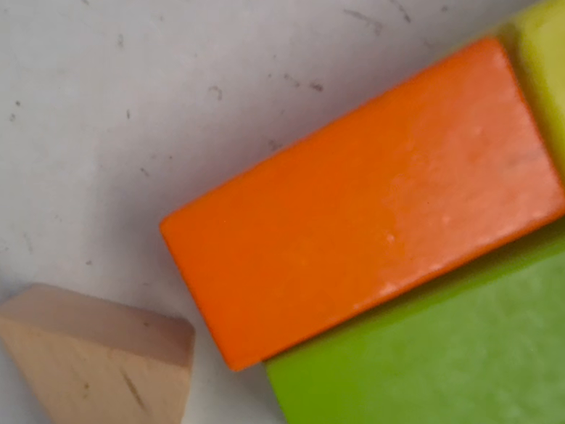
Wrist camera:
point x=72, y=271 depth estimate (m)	0.11
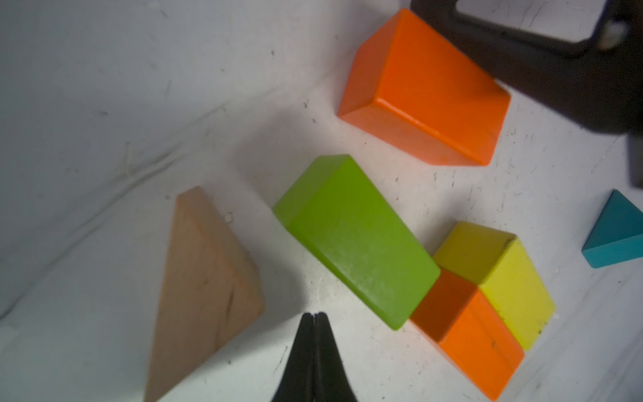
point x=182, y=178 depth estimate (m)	0.08
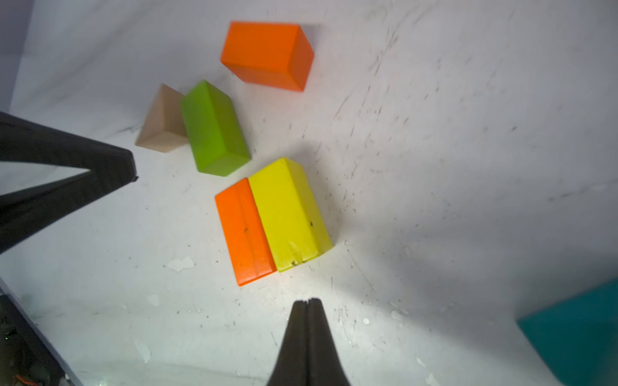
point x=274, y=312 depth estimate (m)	0.16
